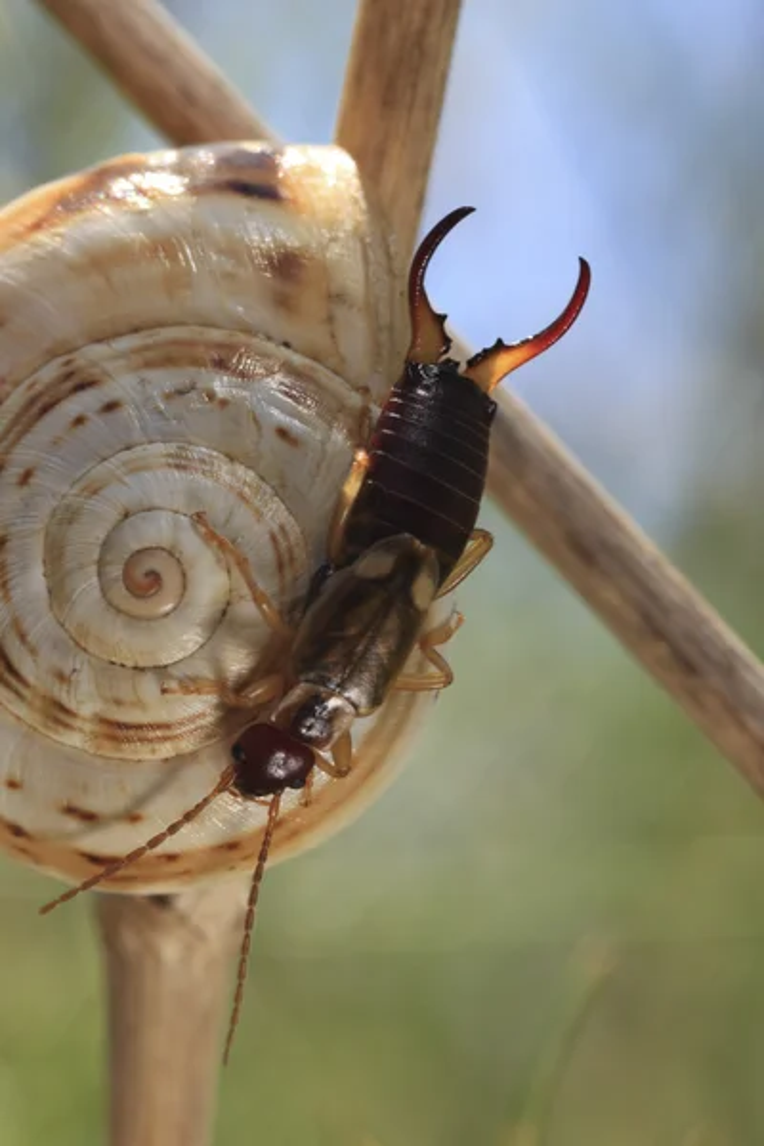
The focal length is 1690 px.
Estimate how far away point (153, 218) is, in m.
0.042
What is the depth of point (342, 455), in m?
0.043
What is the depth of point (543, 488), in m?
0.048
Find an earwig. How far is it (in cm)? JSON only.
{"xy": [375, 570], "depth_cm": 4.2}
